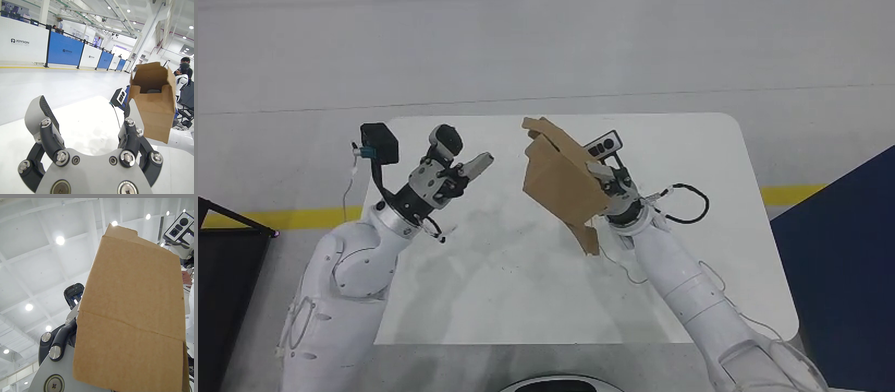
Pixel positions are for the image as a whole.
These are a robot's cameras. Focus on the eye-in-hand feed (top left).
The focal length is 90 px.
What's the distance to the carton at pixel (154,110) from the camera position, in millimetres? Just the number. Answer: 176
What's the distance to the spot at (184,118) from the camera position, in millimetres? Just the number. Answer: 2778
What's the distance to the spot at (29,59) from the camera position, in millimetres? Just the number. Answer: 2378
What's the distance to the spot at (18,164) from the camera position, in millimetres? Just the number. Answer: 246
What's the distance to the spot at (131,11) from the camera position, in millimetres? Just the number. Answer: 5115
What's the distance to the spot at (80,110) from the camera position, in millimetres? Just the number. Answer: 599
